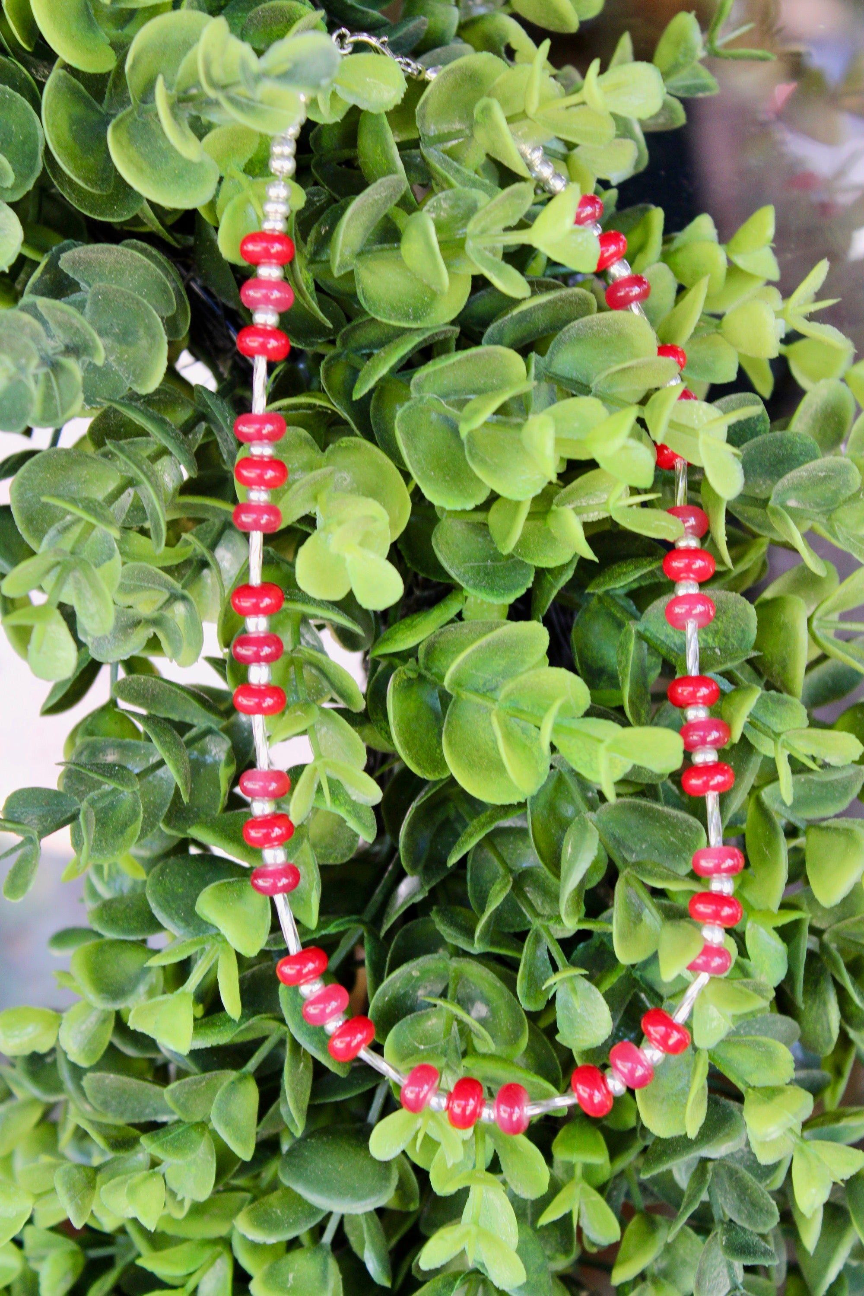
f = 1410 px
### camera to the green leaf located at (338, 1170) distance pls
28.3 cm, roughly.

### How far away from the viewer does the spot at (519, 466) sit?
Somewhere near 25.6 cm.

### Depth estimate for the beaded necklace located at (270, 696), please.
I'd say 26.7 cm.

### How far away does the spot at (558, 312) sit from the point where this was shot?
27.5 cm or so.

